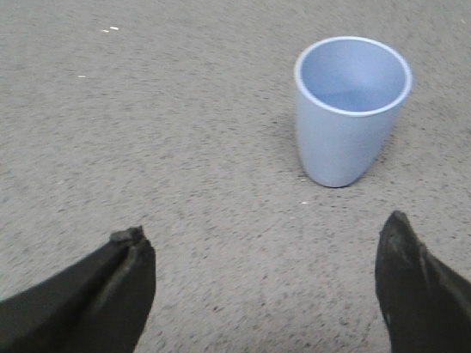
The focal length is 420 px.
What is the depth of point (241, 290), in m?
0.306
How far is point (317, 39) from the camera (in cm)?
47.8
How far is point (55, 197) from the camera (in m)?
0.353
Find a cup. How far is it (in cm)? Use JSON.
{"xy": [354, 80], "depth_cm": 33.3}
